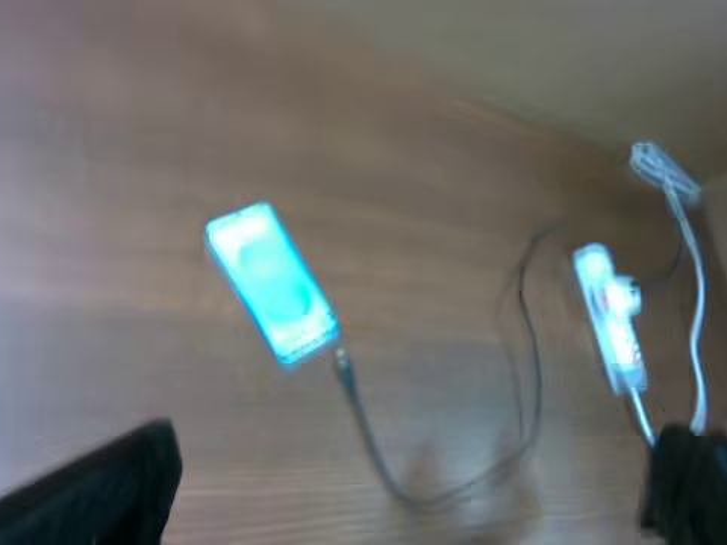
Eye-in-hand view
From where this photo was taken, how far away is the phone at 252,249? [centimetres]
47.3 centimetres
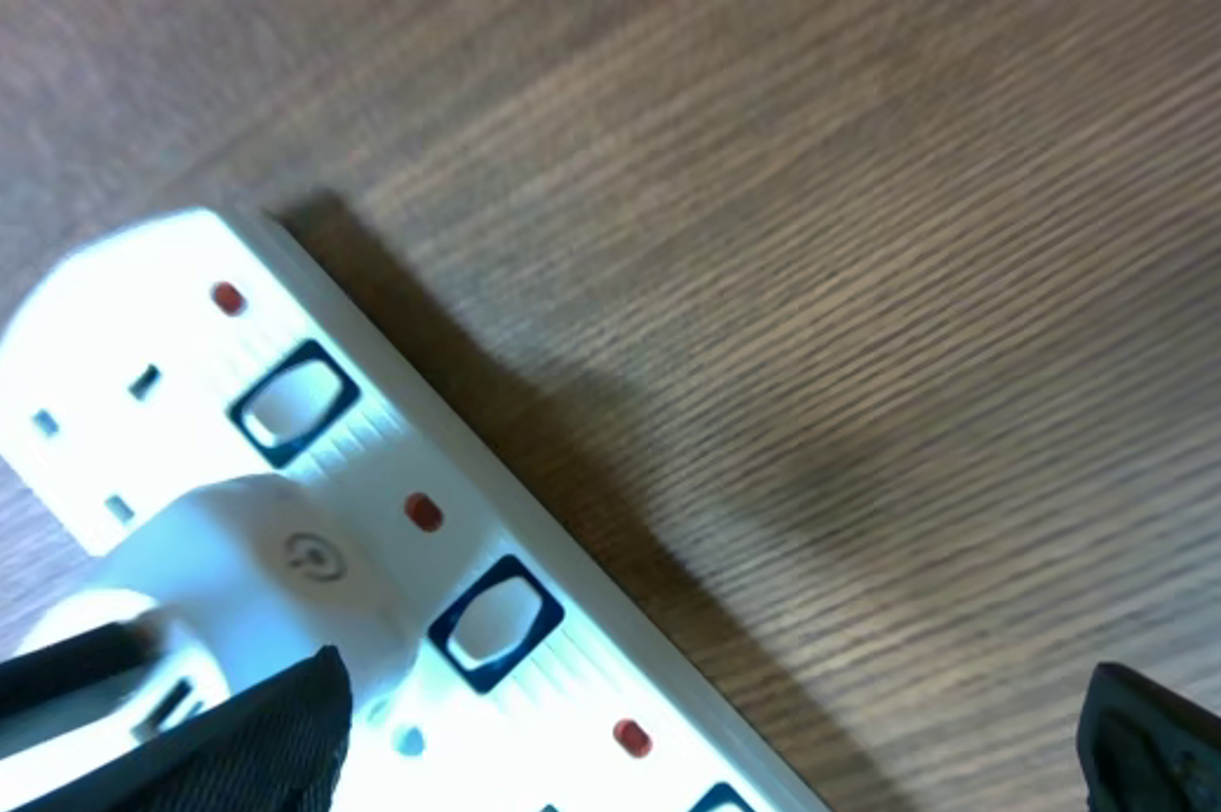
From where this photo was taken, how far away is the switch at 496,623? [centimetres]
13.4 centimetres
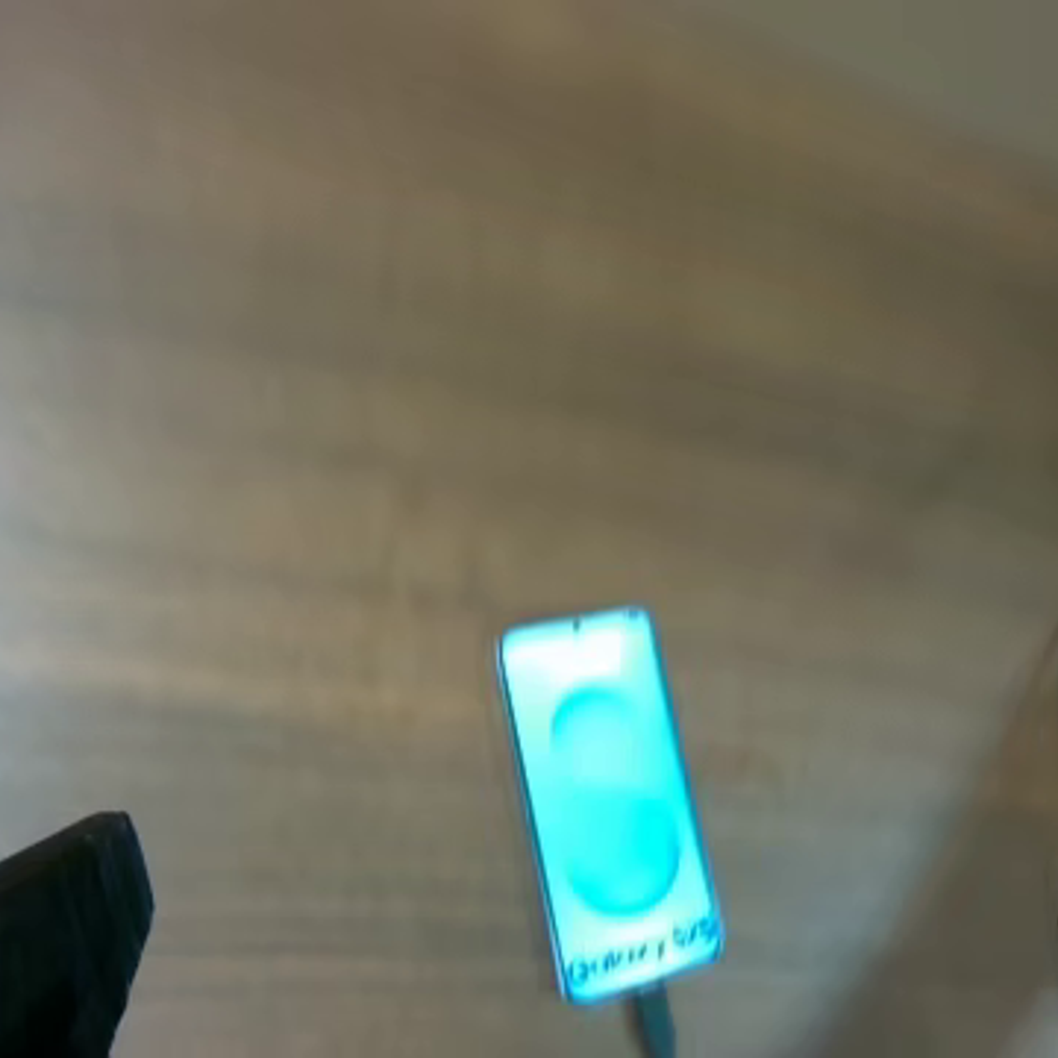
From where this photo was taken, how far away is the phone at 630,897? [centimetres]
38.0 centimetres
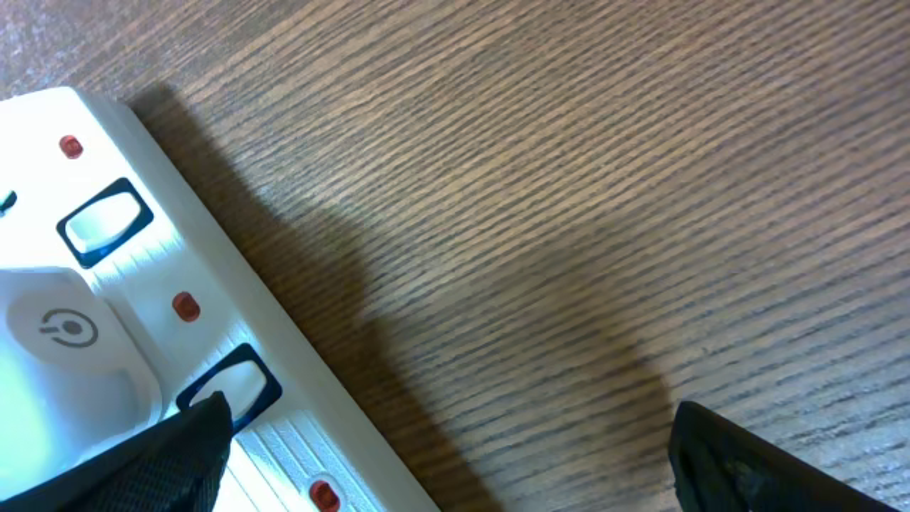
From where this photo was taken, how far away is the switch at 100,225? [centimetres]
11.4 centimetres
